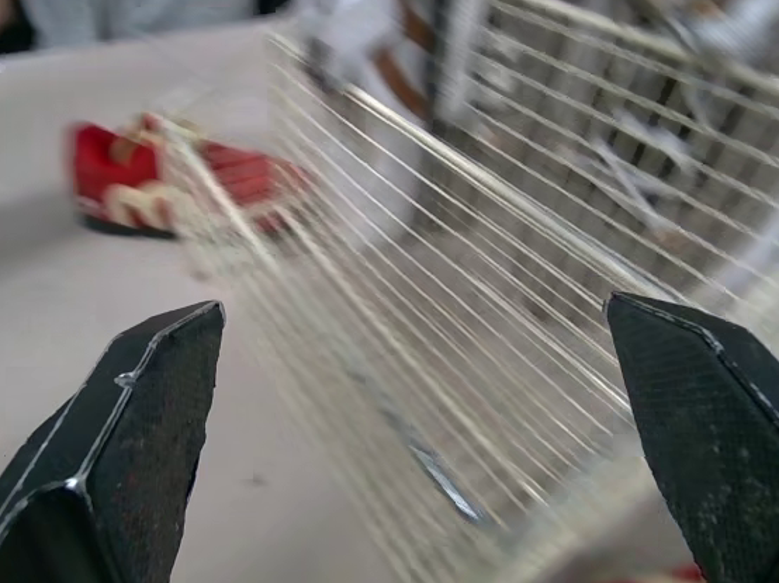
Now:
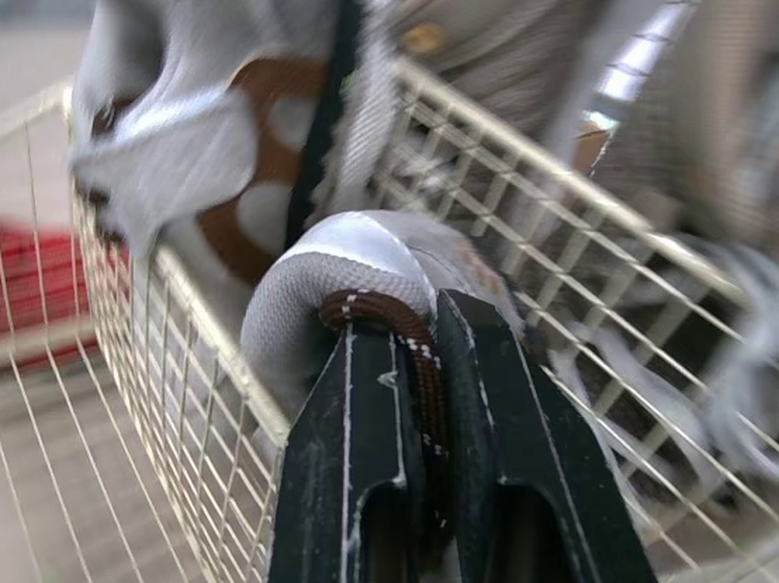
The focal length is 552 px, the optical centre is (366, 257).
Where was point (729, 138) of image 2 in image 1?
out of view
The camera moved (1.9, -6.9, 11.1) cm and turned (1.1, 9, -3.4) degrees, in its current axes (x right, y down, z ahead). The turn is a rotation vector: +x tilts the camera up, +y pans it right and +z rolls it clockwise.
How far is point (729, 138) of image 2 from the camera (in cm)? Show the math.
Same point in image 1: out of view, so can't triangulate
Estimated depth ~ 8.4 cm
